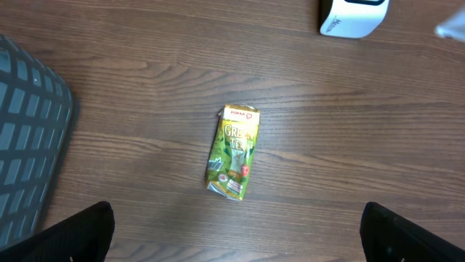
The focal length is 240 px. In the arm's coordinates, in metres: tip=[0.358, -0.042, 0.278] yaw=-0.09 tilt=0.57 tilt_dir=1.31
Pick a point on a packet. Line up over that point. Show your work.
Packet: pixel (233, 148)
Going straight down, the gripper lands at: (213, 172)
Gap right in the picture ≈ 0.028 m
Gap up in the picture ≈ 0.035 m
Picture right, in the arm's axes = (cos(yaw), sin(yaw)) = (cos(-0.09), sin(-0.09)) = (0.996, -0.090)
Picture up, in the arm's axes = (-sin(yaw), cos(yaw)) = (0.090, 0.996)
Move = gap right · picture right + gap up · picture up = 0.028 · (0.996, -0.090) + 0.035 · (0.090, 0.996) = (0.031, 0.032) m
Goal = tip + move = (0.358, -0.042) + (0.031, 0.032) = (0.389, -0.010) m
Length of the move = √(0.031² + 0.032²) = 0.045 m
Lined up already (within 0.02 m)? 0.045 ≥ 0.02, so no
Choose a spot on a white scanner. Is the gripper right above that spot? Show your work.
White scanner: pixel (352, 17)
Going straight down, the gripper lands at: (213, 172)
Gap right in the picture ≈ 0.211 m
Gap up in the picture ≈ 0.240 m
Picture right, in the arm's axes = (cos(yaw), sin(yaw)) = (cos(-0.09), sin(-0.09)) = (0.996, -0.090)
Picture up, in the arm's axes = (-sin(yaw), cos(yaw)) = (0.090, 0.996)
Move = gap right · picture right + gap up · picture up = 0.211 · (0.996, -0.090) + 0.240 · (0.090, 0.996) = (0.232, 0.220) m
Goal = tip + move = (0.358, -0.042) + (0.232, 0.220) = (0.590, 0.178) m
Length of the move = √(0.232² + 0.220²) = 0.320 m
Lined up (within 0.02 m)? 0.320 ≥ 0.02, so no
